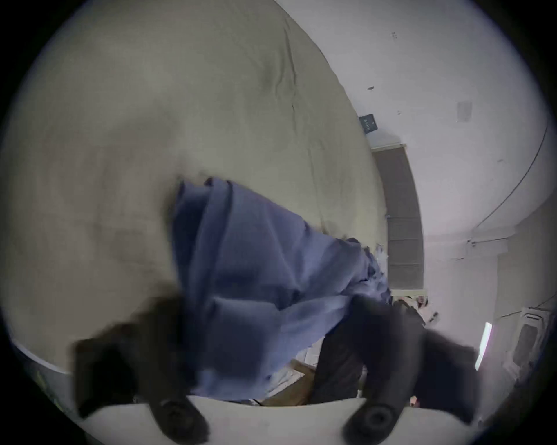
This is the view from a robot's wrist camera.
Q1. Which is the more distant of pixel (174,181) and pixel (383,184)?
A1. pixel (383,184)

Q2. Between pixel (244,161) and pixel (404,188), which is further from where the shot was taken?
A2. pixel (404,188)

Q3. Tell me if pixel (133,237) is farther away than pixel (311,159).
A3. no

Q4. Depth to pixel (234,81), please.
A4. 12.1 centimeters

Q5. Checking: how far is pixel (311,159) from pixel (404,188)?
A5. 115.2 centimeters

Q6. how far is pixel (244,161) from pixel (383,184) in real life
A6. 126.6 centimeters

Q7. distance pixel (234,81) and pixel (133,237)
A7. 16.5 centimeters

